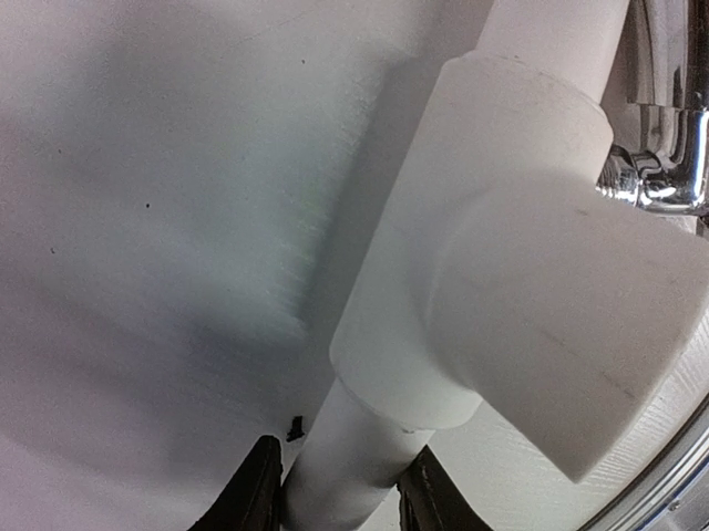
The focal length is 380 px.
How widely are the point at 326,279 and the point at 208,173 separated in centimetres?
3.5

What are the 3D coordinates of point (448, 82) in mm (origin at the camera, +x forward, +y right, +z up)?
(54, 16, 28)

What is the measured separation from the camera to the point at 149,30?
61 mm

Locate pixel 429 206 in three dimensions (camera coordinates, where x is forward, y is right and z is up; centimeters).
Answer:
(5.5, 1.3, 0.8)

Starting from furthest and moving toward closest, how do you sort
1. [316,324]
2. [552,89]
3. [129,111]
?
1. [316,324]
2. [129,111]
3. [552,89]

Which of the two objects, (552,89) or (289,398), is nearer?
(552,89)

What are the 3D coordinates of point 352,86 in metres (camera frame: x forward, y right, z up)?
(0.072, 0.002, 0.035)

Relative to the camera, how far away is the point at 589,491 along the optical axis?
0.147m

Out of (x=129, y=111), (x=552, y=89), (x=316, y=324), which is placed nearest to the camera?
(x=552, y=89)

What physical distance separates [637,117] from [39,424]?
20.9cm

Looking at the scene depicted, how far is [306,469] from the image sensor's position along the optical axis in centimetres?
7.5

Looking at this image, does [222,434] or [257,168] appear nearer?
[257,168]

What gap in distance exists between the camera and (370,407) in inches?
2.51

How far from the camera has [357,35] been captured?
2.68 inches

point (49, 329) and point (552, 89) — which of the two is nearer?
point (552, 89)

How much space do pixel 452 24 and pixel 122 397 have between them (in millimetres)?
127

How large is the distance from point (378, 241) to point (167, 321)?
55 mm

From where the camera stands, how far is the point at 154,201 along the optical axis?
0.074 meters

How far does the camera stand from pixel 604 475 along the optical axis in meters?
0.144

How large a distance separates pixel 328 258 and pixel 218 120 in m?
0.038

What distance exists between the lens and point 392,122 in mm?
75

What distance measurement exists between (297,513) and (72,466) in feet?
0.301

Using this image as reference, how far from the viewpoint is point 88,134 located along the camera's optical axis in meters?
0.067
